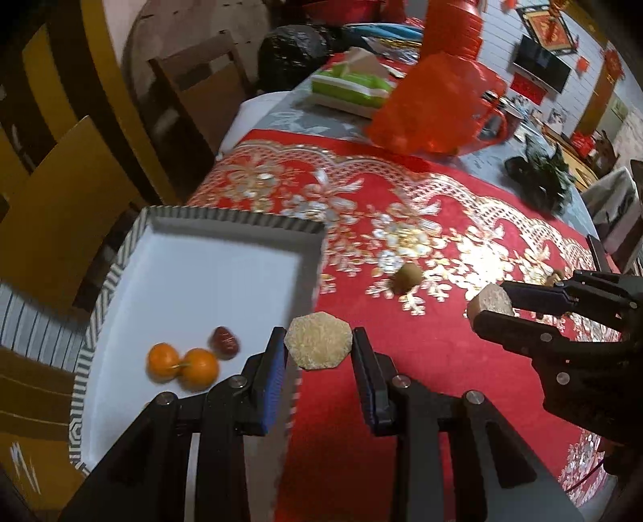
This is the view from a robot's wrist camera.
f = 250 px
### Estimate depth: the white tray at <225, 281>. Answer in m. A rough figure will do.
The white tray at <225, 281> sits about 0.23 m away.

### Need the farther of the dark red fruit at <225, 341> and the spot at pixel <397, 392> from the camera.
the dark red fruit at <225, 341>

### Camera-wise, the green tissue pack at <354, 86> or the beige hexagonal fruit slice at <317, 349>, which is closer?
Going with the beige hexagonal fruit slice.

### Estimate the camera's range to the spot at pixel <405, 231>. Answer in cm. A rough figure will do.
Roughly 27 cm.

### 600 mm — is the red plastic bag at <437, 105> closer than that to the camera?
Yep

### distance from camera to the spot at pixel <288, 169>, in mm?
About 315 mm.

